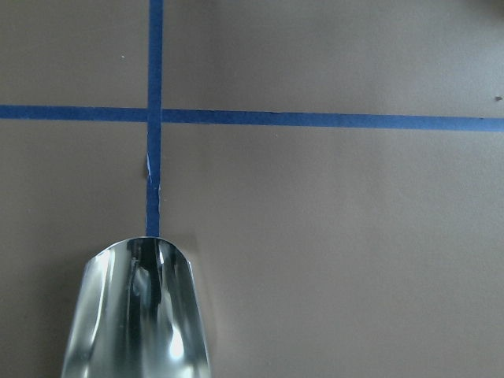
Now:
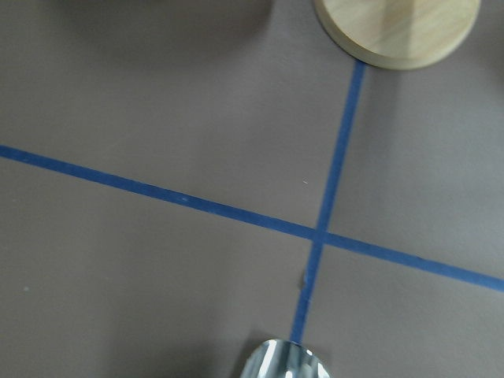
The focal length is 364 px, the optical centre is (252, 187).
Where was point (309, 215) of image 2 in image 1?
[137, 94]
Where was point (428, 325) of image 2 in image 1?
[296, 184]
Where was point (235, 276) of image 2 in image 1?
[70, 182]
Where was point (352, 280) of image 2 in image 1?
[202, 155]
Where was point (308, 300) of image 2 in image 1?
[158, 188]
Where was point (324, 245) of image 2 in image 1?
[162, 124]
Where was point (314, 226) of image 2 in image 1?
[146, 105]
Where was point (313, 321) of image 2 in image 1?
[168, 210]
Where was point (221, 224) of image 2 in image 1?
[39, 128]
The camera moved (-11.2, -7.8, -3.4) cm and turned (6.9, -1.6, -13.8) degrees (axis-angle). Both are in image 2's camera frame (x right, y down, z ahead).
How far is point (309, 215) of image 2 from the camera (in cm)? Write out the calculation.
In image 1: (137, 94)
Lens distortion: small
Without the rotation = (137, 94) rotated by (-6.9, 1.6, 13.8) degrees = (170, 117)
Parallax in x = 170 − 309 = -139 px
Pixels from centre = 170 − 252 = -82 px
Depth = (focal length × move right − pixels from centre × move ahead) ÷ parallax = (364 × (-11.2) − (-82) × (-3.4)) ÷ (-139) = (-4076.8 − 278.8) ÷ (-139) = -4355.6 ÷ (-139) = 31.3 cm
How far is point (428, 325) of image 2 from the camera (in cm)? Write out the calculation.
In image 1: (296, 184)
Lens distortion: small
Without the rotation = (296, 184) rotated by (-6.9, 1.6, 13.8) degrees = (301, 240)
Parallax in x = 301 − 428 = -127 px
Pixels from centre = 301 − 252 = 49 px
Depth = (focal length × move right − pixels from centre × move ahead) ÷ parallax = (364 × (-11.2) − 49 × (-3.4)) ÷ (-127) = (-4076.8 − (-166.6)) ÷ (-127) = -3910.2 ÷ (-127) = 30.8 cm
